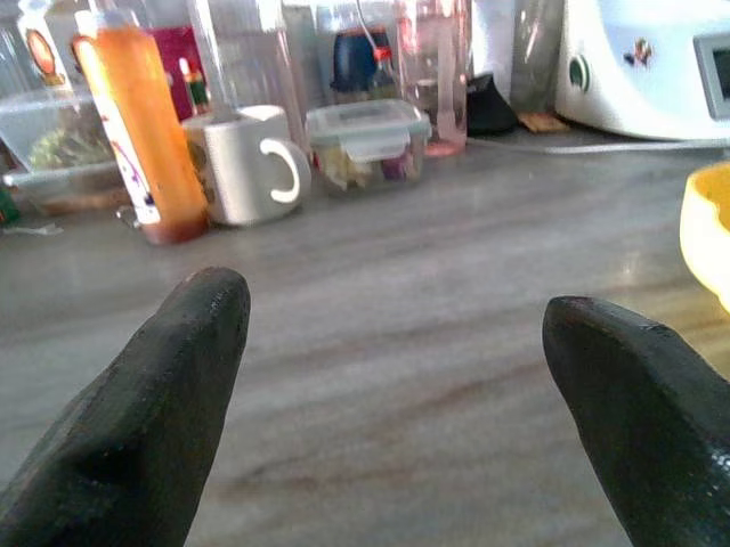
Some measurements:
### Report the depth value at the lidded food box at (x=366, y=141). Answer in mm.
389 mm

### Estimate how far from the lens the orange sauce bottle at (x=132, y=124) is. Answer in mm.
325 mm

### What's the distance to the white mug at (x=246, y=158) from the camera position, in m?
0.356 m

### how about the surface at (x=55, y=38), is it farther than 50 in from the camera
No

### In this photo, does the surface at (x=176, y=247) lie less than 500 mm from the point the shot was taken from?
Yes

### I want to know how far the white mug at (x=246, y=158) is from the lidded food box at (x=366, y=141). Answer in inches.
4.0 in

